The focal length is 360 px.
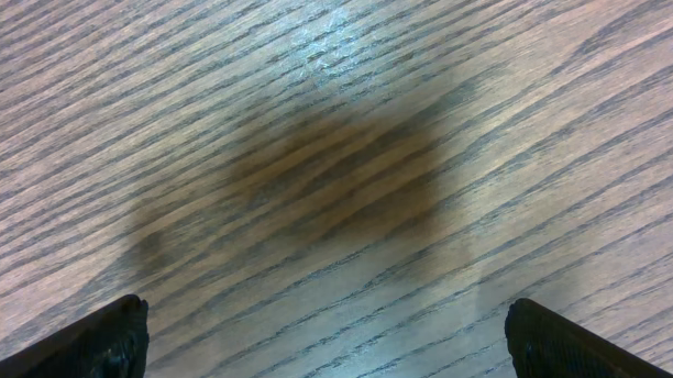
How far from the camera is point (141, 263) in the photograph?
113mm

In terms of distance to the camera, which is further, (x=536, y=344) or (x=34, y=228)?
(x=34, y=228)

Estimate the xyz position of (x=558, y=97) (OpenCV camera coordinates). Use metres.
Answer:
(0.065, -0.027, 0.104)

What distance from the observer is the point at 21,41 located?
0.331 ft

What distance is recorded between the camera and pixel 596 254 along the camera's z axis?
0.371 feet

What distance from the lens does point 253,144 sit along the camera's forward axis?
106mm

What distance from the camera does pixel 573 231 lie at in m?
0.112

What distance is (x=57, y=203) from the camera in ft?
0.359

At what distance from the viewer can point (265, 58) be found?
10.2 cm

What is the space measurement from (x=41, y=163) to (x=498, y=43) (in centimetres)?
14.1

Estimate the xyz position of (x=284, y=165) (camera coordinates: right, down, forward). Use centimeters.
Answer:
(-1.6, -0.7, 10.8)

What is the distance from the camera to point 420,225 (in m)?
0.111

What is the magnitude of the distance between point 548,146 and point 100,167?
136mm

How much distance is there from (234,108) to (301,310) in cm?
6.7

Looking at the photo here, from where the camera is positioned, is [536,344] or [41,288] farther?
[41,288]

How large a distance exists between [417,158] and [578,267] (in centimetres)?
6.4

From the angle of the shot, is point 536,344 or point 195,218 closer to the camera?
point 536,344

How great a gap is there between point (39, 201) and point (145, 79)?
5.1 centimetres

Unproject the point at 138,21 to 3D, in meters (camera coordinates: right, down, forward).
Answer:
(-0.057, -0.048, 0.100)

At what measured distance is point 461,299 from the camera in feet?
0.379

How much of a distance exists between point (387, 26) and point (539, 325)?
8.7cm
